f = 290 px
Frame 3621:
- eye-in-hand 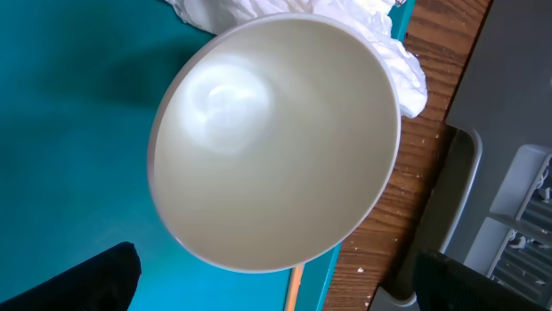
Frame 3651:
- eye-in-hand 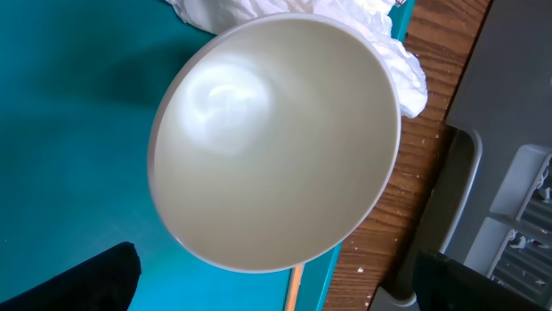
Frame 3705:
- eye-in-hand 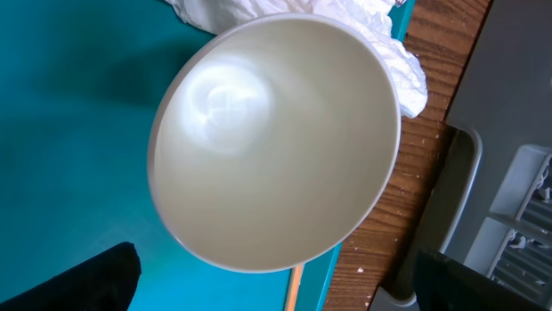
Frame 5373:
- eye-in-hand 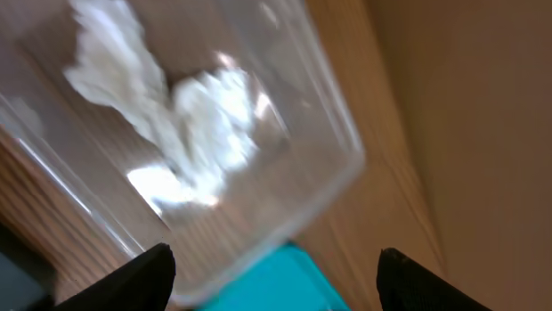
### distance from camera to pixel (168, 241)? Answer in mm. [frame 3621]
The distance between the lens and pixel (168, 241) is 168 millimeters.

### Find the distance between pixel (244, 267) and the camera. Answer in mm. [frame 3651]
Pixel (244, 267) sits 86 millimeters from the camera.

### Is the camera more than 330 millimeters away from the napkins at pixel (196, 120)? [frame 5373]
no

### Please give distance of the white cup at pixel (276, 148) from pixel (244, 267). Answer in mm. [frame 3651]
The distance separating the white cup at pixel (276, 148) and pixel (244, 267) is roughly 59 millimeters.

